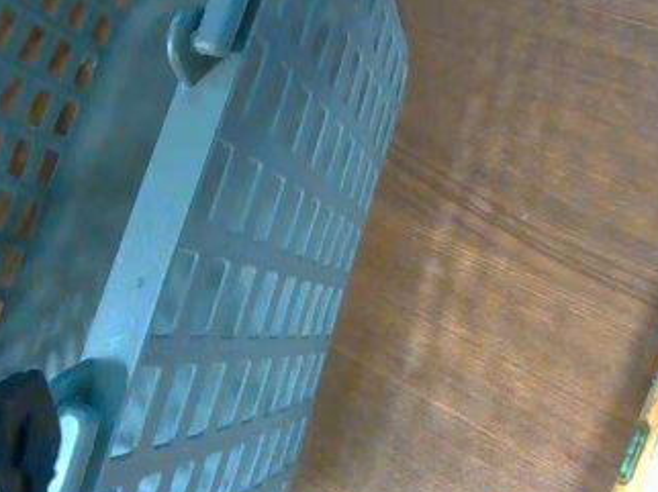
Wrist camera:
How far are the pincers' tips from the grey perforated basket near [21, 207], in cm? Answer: The fingertips are 43.4 cm from the grey perforated basket.
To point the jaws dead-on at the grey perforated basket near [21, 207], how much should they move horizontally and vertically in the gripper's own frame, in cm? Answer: To line the gripper up with the grey perforated basket near [21, 207] in its own frame, it should move 25.0 cm left and 14.9 cm down.
